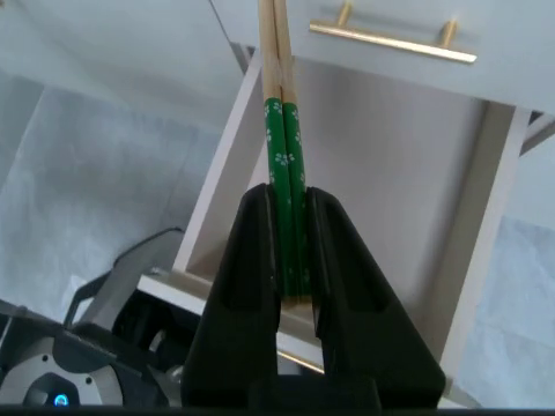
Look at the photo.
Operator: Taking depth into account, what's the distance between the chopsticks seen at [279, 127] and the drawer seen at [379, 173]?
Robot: About 50.0 cm.
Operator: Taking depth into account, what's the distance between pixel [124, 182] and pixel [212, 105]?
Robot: About 51.7 cm.
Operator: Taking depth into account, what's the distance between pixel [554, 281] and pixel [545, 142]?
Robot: About 50.3 cm.
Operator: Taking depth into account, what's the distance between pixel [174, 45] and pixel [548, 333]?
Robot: About 92.4 cm.
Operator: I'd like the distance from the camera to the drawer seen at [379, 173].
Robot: About 61.3 cm.
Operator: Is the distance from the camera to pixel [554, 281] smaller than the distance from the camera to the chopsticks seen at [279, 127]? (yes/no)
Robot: No.
